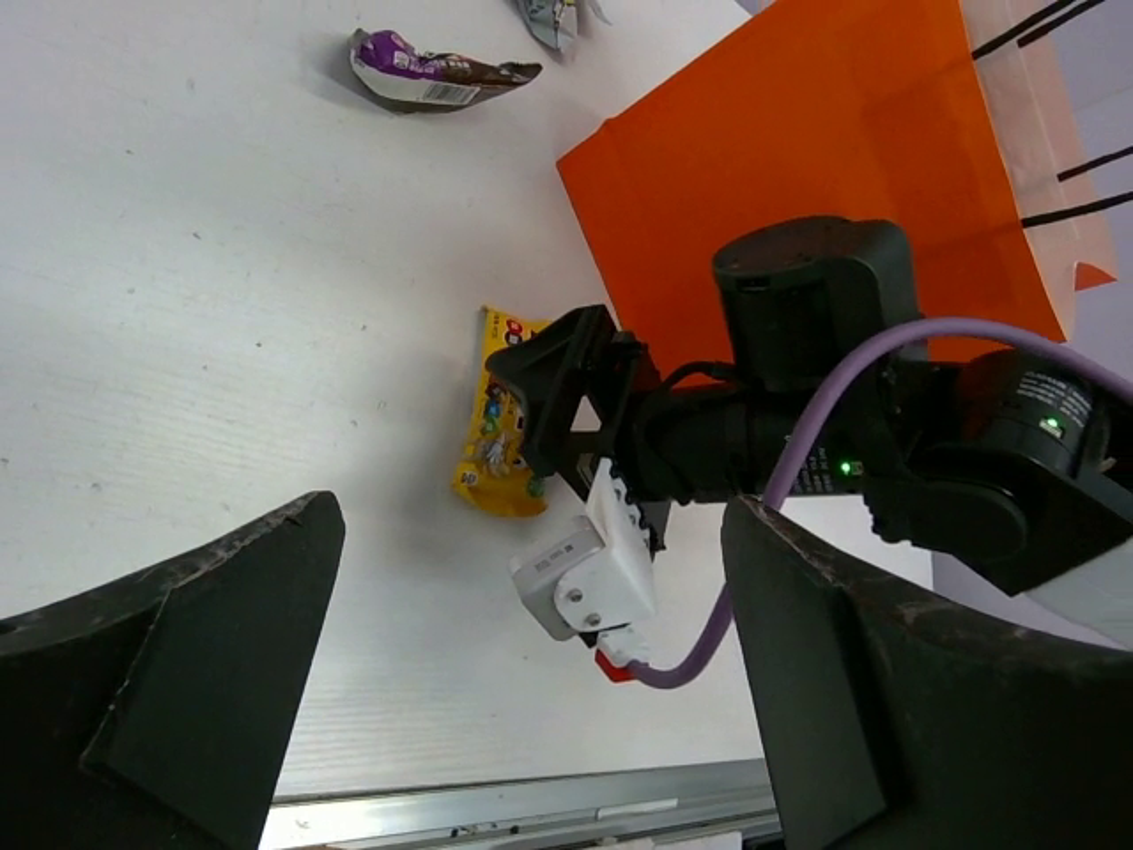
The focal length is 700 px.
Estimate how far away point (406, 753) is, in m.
0.37
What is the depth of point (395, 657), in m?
0.38
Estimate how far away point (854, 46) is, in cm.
33.0
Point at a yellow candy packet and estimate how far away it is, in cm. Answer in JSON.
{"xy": [493, 479], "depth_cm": 40.7}
